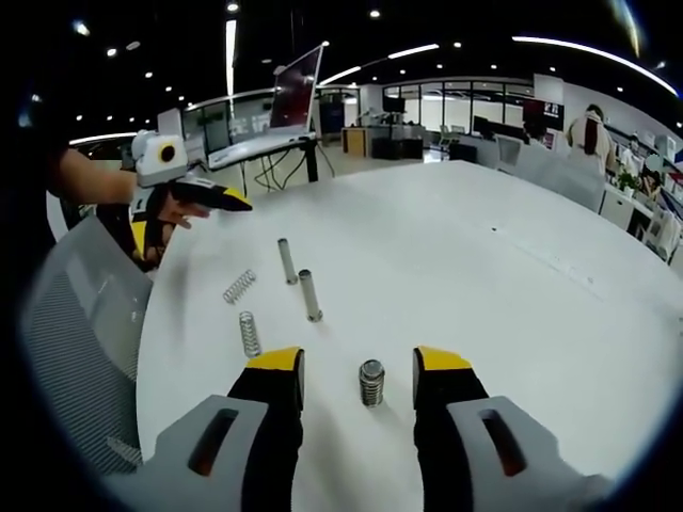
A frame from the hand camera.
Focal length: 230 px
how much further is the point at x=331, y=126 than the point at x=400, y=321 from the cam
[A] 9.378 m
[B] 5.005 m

[B] 5.005 m

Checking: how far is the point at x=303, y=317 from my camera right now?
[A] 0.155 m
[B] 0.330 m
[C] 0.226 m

[C] 0.226 m

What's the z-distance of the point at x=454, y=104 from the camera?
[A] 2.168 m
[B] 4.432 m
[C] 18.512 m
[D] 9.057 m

[B] 4.432 m

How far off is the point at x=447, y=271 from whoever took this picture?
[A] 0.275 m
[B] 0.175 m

[A] 0.275 m

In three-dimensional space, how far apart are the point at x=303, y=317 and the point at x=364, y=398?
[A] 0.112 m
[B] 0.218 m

[A] 0.112 m

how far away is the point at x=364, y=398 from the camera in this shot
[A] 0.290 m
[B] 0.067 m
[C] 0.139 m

[C] 0.139 m

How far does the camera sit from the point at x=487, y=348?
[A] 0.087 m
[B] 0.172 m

[B] 0.172 m

